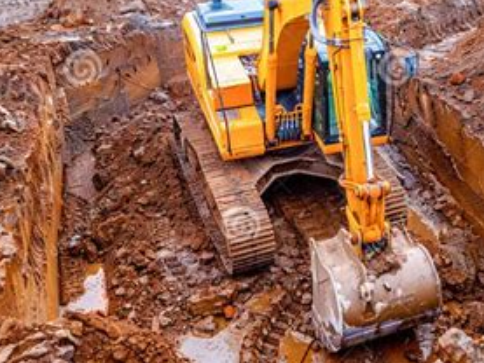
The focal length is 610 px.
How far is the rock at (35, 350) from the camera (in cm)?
427.7
